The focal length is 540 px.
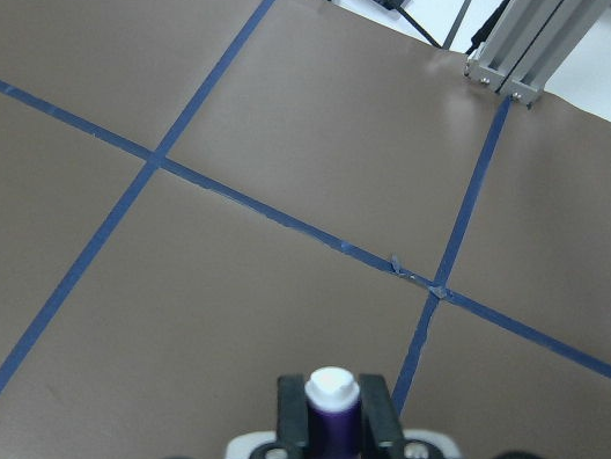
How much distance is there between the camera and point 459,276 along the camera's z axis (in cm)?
42.7

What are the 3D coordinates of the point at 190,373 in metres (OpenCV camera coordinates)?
(-0.079, 0.098, 0.367)

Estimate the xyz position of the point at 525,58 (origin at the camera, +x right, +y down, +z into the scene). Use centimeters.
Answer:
(19.1, -14.8, 46.8)

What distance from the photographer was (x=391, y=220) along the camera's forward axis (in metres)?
0.439

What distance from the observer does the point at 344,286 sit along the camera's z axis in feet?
1.344

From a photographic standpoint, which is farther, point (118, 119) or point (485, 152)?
point (485, 152)

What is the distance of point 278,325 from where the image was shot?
0.390 metres

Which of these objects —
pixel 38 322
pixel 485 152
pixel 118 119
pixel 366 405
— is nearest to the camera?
pixel 366 405

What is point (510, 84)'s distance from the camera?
493mm

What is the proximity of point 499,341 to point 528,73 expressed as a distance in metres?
0.240

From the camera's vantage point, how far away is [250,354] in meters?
0.379

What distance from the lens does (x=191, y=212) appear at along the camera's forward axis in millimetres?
417

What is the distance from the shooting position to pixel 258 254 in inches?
16.16

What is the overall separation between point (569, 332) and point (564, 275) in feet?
0.154

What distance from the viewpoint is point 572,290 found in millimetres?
436

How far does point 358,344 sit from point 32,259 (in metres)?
0.244

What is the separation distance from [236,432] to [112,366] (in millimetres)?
94

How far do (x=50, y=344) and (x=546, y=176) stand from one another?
1.385 ft

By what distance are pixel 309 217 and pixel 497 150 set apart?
7.33 inches

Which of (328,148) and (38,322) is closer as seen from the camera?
(38,322)

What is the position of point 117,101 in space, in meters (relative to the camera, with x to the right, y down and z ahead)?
(-0.160, -0.109, 0.450)

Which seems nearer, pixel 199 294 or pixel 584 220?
pixel 199 294

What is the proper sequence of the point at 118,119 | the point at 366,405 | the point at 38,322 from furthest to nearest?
the point at 118,119
the point at 38,322
the point at 366,405
